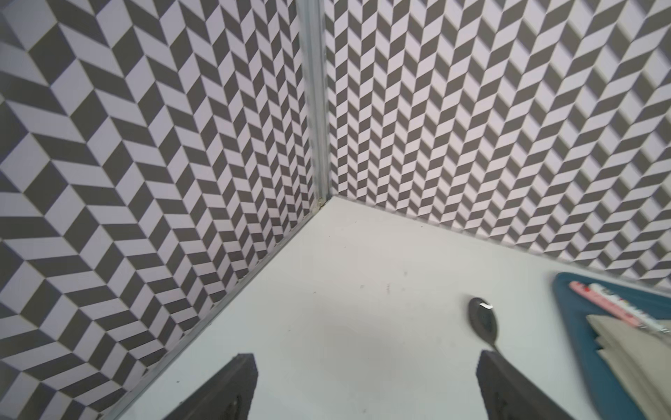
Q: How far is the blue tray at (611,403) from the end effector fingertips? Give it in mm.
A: 343 mm
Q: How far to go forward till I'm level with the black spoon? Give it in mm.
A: 167 mm
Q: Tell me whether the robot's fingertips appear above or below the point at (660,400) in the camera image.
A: above
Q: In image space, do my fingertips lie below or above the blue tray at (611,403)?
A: above
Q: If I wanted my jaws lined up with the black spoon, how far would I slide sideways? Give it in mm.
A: 174 mm to the right
